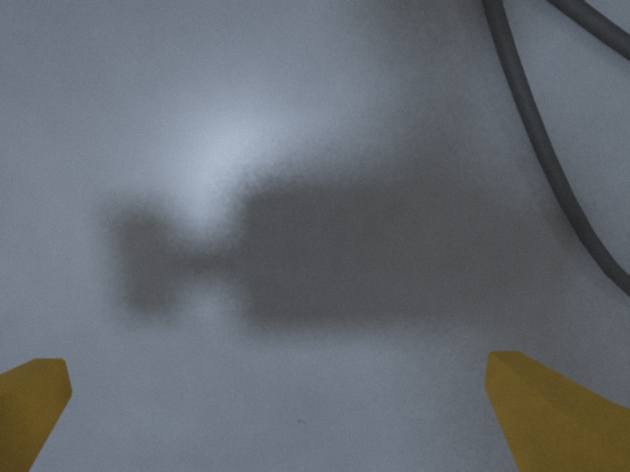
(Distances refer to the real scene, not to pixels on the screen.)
The spot at pixel x=204, y=62 and the spot at pixel x=150, y=215: distance? Roughly is fine.
5 cm
The spot at pixel x=417, y=388 and the spot at pixel x=87, y=301: distance? Roughly is fine.
12 cm
The spot at pixel x=214, y=188 and the spot at pixel x=34, y=343: distance? Roughly is fine.
9 cm
Farther one, the spot at pixel x=204, y=62 or the spot at pixel x=417, y=388?
The spot at pixel x=417, y=388
Could you estimate how far the spot at pixel x=150, y=215 is from the camera? Roughly is fine.
14 cm
From the viewpoint of this shot, is the spot at pixel x=214, y=188 under 8 cm away?
No
